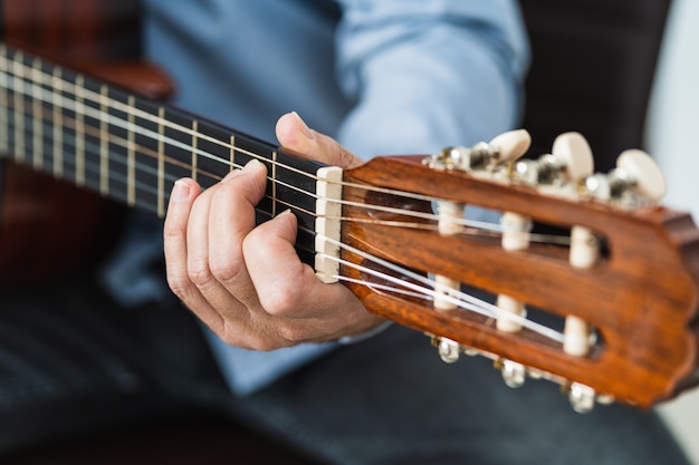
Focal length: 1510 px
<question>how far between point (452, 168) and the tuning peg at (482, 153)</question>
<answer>Roughly 1.4 cm in a straight line.</answer>
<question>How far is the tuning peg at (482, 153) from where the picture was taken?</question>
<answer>55.0 cm, roughly.</answer>
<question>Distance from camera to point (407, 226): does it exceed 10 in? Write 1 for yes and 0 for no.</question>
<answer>1</answer>
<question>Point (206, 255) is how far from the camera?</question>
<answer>Somewhere near 60.5 cm.</answer>
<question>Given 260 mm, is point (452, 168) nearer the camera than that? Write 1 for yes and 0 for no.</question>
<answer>0</answer>
